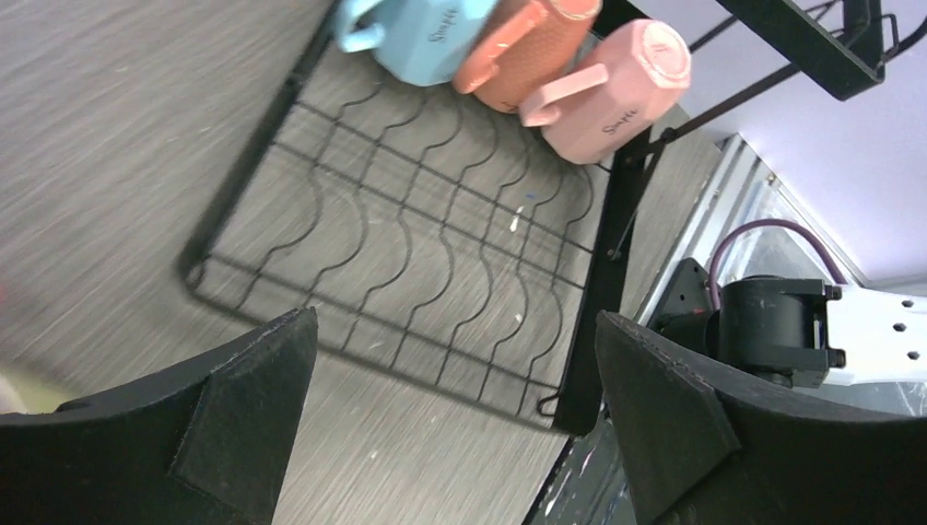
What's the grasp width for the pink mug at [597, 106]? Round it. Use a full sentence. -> For the pink mug at [597, 106], the width is 7 centimeters.
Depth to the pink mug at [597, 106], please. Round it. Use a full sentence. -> Measured from the camera, the pink mug at [597, 106] is 37 centimeters away.
